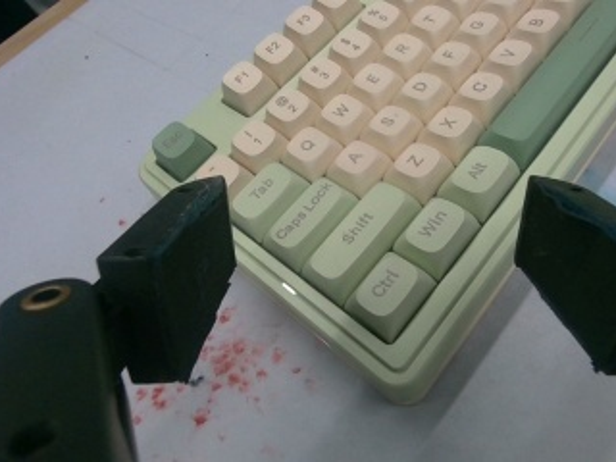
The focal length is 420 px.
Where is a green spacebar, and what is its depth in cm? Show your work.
Position in the image: (526, 124)
Edge pixels: (548, 59), (586, 88)
Size in the image = sqrt((586 - 548)**2 + (88 - 59)**2) = 48 px
Real size ~ 1.7 cm
Depth = focal length * real size / size in the image = 420 * 1.7 / 48 = 14.9 cm
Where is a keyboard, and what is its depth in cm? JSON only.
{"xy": [391, 112], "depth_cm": 15.0}
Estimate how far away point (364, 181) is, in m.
0.141
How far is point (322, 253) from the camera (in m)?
0.129
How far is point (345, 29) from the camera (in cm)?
18.4
